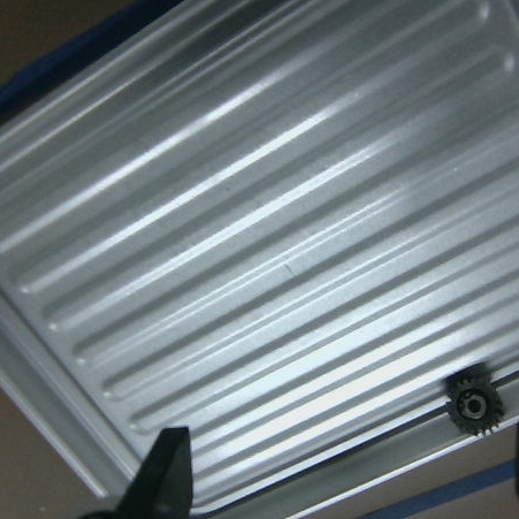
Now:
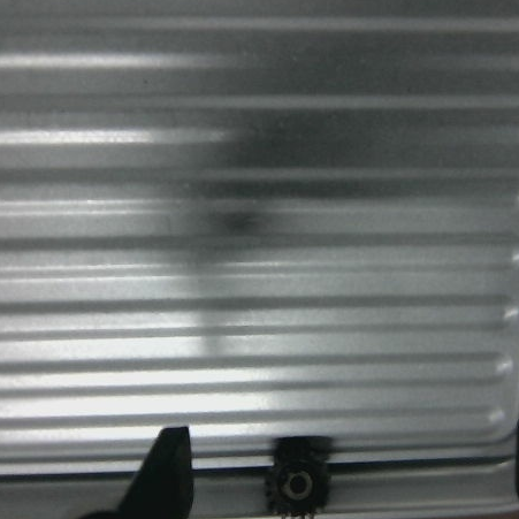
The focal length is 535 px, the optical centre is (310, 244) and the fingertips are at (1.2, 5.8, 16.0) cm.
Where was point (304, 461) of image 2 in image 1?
[469, 387]
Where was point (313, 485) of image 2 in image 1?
[486, 401]
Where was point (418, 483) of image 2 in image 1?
out of view
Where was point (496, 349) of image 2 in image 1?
out of view
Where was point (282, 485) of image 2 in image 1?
[462, 411]
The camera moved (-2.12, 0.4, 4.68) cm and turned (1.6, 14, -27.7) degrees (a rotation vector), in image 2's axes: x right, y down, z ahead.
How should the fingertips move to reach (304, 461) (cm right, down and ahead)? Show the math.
Same point in image 1: (469, 387)
Lens distortion: small
With the camera's turn undone = (469, 387) rotated by (-1.6, -14, 27.7) degrees = (254, 425)
Parallax in x = 254 - 304 = -50 px
Pixels from centre = 254 - 310 = -56 px
Depth = (focal length · move right - pixels from centre · move ahead) / parallax = (535 · (-2.12) - (-56) · 4.68) / (-50) = (-1134.2 - (-262.08)) / (-50) = -872.12 / (-50) = 17.4 cm
Right of the camera = (x - centre x) · depth / focal length = (304 - 310) · 17.4 / 535 = -0.2 cm
Down from the camera = (y - centre y) · depth / focal length = (461 - 244) · 17.4 / 535 = 7.1 cm
Offset = (right, down, depth) - fingertips = (-0.2, 7.1, 17.4) - (1.2, 5.8, 16.0) = (-1.4, 1.3, 1.4) cm
Between the fingers? maybe
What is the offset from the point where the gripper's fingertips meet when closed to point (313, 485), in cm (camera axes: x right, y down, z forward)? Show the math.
Same point in image 1: (486, 401)
Lens distortion: small
With the camera's turn undone = (486, 401) rotated by (-1.6, -14, 27.7) degrees = (262, 444)
Parallax in x = 262 - 313 = -51 px
Pixels from centre = 262 - 310 = -48 px
Depth = (focal length · move right - pixels from centre · move ahead) / parallax = (535 · (-2.12) - (-48) · 4.68) / (-51) = (-1134.2 - (-224.64)) / (-51) = -909.56 / (-51) = 17.8 cm
Right of the camera = (x - centre x) · depth / focal length = (313 - 310) · 17.8 / 535 = 0.1 cm
Down from the camera = (y - centre y) · depth / focal length = (485 - 244) · 17.8 / 535 = 8.0 cm
Offset = (right, down, depth) - fingertips = (0.1, 8.0, 17.8) - (1.2, 5.8, 16.0) = (-1.1, 2.2, 1.8) cm
Between the fingers? no
